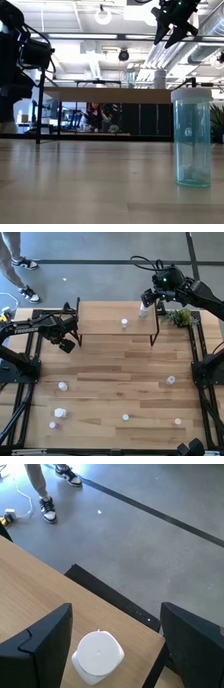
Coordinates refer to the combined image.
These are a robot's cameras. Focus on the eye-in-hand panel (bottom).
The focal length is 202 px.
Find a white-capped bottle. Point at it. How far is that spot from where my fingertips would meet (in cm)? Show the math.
Where the fingertips would meet: pixel (120, 610), depth ≈ 10.9 cm
White-capped bottle: pixel (98, 653), depth ≈ 18.1 cm
Ahead = object depth − fingertip depth = 18.1 − 10.9 = 7.2 cm
Right of the fingertips ≈ -1.3 cm
Down from the fingertips ≈ 5.2 cm
Distance = √(ahead² + right² + down²) = √(7.2² + (-1.3)² + 5.2²) = 9.0 cm
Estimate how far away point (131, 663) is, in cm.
25.6
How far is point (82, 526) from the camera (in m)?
1.63
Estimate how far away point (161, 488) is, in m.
1.89
